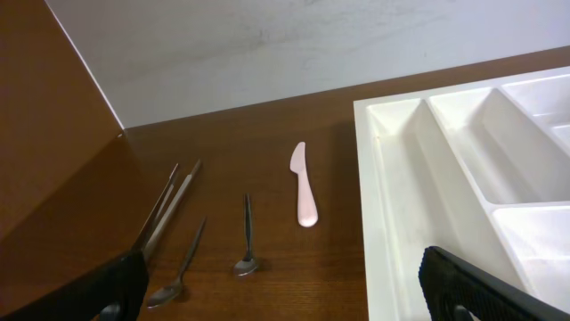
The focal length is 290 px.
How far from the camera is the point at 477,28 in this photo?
0.478 m

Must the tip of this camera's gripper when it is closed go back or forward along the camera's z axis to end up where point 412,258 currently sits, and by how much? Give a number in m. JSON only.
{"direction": "forward", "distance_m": 0.156}

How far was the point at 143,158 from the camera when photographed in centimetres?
54.5

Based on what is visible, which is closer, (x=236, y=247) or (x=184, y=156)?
(x=236, y=247)

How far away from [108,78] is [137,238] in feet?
1.470

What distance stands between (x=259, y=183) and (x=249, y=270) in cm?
13.5

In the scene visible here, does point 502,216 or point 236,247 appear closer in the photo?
point 502,216

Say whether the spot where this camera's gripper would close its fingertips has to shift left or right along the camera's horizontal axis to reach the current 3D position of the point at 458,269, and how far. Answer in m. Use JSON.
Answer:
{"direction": "right", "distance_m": 0.047}

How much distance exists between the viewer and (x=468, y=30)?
18.99 inches

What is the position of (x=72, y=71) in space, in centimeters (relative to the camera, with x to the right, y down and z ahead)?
(-45.1, -18.9, 60.4)

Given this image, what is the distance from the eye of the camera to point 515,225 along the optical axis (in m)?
0.216

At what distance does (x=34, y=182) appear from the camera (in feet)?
1.658

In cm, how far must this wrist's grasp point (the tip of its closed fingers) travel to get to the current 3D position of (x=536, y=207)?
21.1

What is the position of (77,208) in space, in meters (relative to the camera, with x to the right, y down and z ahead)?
(-0.338, 0.076, 0.463)

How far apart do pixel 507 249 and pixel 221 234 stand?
0.871 feet

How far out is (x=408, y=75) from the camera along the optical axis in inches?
21.27

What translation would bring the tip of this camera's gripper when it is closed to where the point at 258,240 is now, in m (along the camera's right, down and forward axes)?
(-0.029, 0.052, 0.217)

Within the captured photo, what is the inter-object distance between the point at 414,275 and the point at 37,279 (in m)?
0.430

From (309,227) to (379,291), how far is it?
0.134 m

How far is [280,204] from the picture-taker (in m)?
0.349

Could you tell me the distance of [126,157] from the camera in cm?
56.9

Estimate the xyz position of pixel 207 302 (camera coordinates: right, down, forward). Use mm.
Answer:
(-74, 132, 267)

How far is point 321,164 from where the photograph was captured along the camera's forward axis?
39.0cm

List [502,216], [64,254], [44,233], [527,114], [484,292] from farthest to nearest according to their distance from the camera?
[44,233], [64,254], [527,114], [502,216], [484,292]

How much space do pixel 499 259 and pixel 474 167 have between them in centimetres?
15.3

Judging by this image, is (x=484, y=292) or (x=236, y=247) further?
(x=236, y=247)

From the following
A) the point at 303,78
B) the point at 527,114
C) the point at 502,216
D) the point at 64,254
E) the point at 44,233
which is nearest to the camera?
the point at 502,216
